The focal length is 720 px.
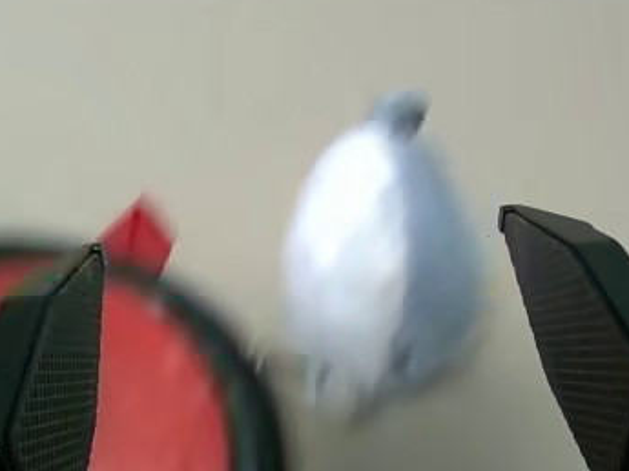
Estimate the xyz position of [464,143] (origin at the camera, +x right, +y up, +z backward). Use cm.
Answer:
(6.3, 3.9, -30.1)

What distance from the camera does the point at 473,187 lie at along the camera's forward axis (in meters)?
0.297

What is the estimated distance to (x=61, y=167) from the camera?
0.912 feet

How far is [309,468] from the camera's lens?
262 mm

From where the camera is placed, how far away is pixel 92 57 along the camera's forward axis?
11.51 inches

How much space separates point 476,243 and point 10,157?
0.615 feet

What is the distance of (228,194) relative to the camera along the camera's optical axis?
0.285m

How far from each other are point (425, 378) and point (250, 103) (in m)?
0.131

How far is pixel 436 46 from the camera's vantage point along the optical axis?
31.1cm

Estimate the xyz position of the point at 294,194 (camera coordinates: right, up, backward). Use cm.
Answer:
(-0.8, 1.7, -28.9)

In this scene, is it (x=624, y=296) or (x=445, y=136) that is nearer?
(x=624, y=296)

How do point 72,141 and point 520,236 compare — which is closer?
point 520,236

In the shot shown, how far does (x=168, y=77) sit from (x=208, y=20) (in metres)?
0.031

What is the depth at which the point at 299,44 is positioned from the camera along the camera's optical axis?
304 millimetres

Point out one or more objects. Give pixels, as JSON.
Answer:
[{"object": "grey-white pouch", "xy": [380, 263]}]

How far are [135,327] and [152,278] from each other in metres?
0.019

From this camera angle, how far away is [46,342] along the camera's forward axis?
0.096 meters
